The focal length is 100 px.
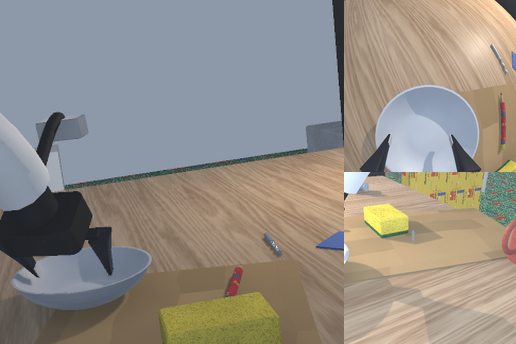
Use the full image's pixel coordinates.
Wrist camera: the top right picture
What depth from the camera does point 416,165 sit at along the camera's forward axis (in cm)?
13.1

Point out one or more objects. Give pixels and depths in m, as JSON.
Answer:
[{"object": "bowl", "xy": [426, 130], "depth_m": 0.155}, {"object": "pencil", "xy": [502, 123], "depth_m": 0.171}]

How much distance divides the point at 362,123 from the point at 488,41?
1.151 feet

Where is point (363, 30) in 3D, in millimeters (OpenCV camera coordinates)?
(-168, -157, 207)

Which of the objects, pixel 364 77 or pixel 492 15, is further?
pixel 492 15

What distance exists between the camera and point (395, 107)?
141 mm

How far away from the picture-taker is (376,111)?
160 millimetres

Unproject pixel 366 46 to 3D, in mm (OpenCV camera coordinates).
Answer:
(-140, -98, 194)

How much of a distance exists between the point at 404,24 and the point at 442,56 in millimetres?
126

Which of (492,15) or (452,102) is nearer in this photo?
(452,102)

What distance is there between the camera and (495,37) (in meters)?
0.250

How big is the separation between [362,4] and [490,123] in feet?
1.754

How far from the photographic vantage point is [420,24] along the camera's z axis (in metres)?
0.223

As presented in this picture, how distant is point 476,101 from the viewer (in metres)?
0.183

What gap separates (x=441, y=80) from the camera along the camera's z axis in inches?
7.41

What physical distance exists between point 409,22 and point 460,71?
17.0 cm

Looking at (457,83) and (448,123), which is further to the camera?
(457,83)

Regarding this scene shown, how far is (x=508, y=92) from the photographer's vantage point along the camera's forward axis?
0.201 m
